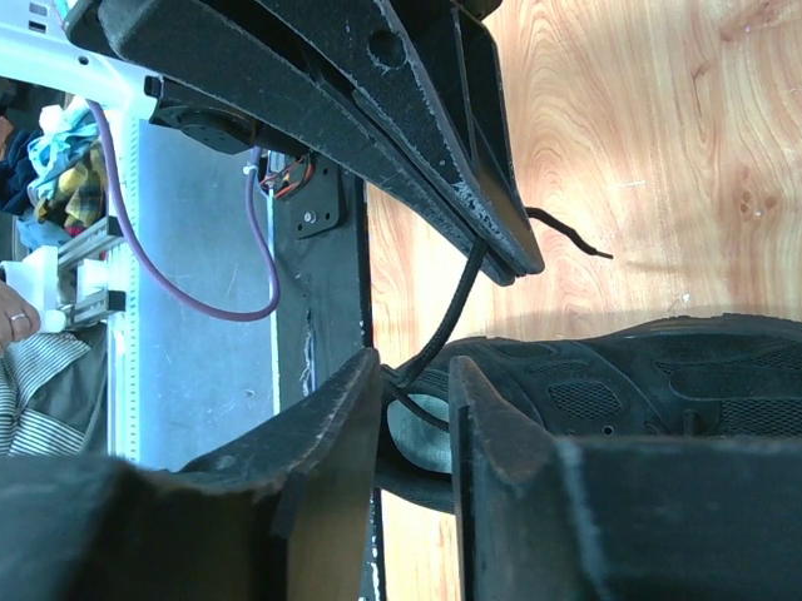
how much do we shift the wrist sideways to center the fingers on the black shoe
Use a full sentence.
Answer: The lateral move that lines the hand up with the black shoe is 122 mm to the right.
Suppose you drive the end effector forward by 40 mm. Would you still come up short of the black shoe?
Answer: no
